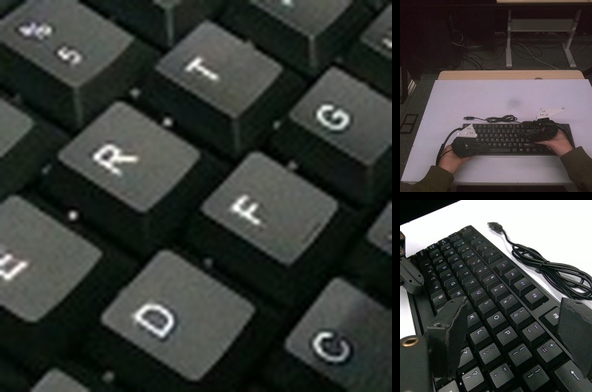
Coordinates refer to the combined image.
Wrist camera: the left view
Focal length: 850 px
Q: Of the point at [358, 33] and the point at [162, 268], which sits deeper in the scene?
A. the point at [162, 268]
B. the point at [358, 33]
A: B.
Q: Measure how far the keys at pixel [201, 96] and the point at [307, 21] are from each other.
A. 0.095m
B. 0.199m
C. 0.045m
D. 0.021m
A: D.
Q: How far off is the point at [166, 64] from whoever took this picture?
A. 0.127m
B. 0.032m
C. 0.063m
A: A.
Q: Is the point at [272, 268] further back in the scene than the point at [307, 21]?
A. Yes
B. No
A: B.
Q: How far does the point at [100, 139] sit from the point at [162, 268]?
A. 0.041m
B. 0.021m
C. 0.011m
A: B.
